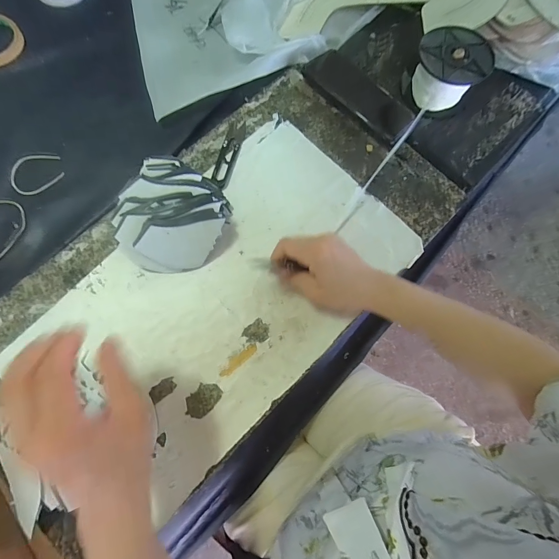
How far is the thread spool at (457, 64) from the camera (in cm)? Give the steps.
Opposite edges: (444, 26), (444, 110)
Real size ≈ 11.2 cm
Size in pixels = 110 - 26 = 84 px
Focal length ≈ 320 px
Distance from the camera = focal length × real size / size in pixels = 320 × 11.2 / 84 = 42.7 cm
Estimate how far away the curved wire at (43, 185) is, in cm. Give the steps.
Opposite edges: (9, 175), (64, 175)
Real size ≈ 7.3 cm
Size in pixels = 64 - 9 = 55 px
Distance from the camera = focal length × real size / size in pixels = 320 × 7.3 / 55 = 42.5 cm
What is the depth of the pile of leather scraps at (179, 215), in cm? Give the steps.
Opposite edges: (196, 172), (138, 266)
Real size ≈ 12.7 cm
Size in pixels = √((196 - 138)² + (266 - 172)²) = 110 px
Distance from the camera = focal length × real size / size in pixels = 320 × 12.7 / 110 = 36.9 cm
